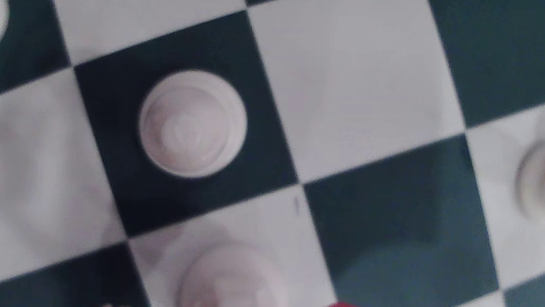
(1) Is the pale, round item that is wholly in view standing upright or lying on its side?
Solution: It is standing upright.
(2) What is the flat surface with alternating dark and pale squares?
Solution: It is a chessboard.
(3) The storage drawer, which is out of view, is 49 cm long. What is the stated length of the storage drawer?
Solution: 49 cm
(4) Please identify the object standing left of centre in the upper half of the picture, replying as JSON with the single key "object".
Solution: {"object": "white chess piece"}
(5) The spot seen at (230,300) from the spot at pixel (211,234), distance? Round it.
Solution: Roughly 0.03 m.
